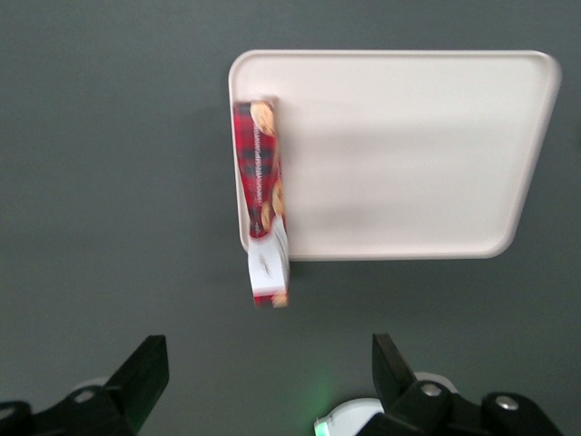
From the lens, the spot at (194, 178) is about 16 in away.
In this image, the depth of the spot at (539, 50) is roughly 14 in.
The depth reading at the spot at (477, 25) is 14 in.
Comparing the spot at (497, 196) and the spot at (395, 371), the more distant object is the spot at (497, 196).
